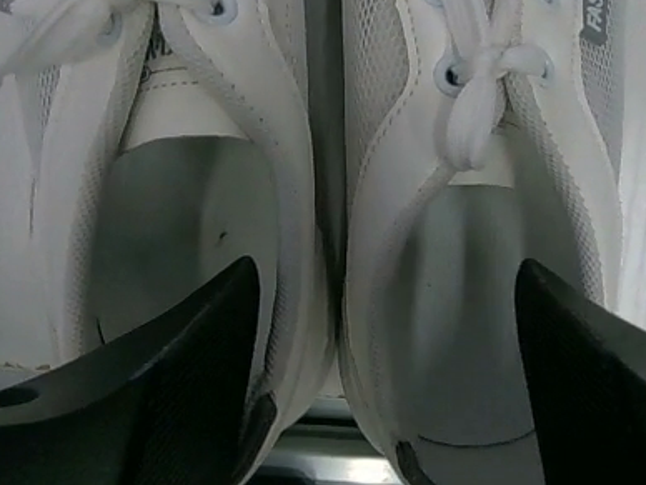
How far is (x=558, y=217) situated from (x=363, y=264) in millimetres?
44

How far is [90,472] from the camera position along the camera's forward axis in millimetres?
72

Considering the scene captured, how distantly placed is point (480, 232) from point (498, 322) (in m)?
0.023

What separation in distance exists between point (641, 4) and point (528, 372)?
0.136 metres

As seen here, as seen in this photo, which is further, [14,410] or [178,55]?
[178,55]

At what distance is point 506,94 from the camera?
0.432 ft

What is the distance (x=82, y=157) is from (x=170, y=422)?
0.065 meters

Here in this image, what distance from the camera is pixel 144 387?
0.284ft

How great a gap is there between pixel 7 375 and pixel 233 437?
0.119m

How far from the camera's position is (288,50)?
0.449ft

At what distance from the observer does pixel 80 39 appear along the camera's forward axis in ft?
0.413

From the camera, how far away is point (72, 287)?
0.144 metres

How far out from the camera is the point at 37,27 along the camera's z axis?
0.128 meters

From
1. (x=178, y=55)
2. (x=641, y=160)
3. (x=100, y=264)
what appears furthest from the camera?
(x=641, y=160)

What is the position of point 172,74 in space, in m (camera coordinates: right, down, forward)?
(-0.029, -0.033, 0.129)

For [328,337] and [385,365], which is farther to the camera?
[328,337]

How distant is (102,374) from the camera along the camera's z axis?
91mm

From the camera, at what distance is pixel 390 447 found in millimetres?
142

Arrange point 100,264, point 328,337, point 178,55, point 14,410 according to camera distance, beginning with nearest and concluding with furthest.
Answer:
point 14,410
point 178,55
point 100,264
point 328,337

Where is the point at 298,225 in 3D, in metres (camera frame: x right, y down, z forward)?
(-0.005, -0.004, 0.137)

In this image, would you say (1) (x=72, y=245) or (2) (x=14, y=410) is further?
(1) (x=72, y=245)

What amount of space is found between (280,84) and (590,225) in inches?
2.87

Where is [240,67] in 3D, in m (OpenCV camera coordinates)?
(-0.016, -0.033, 0.126)
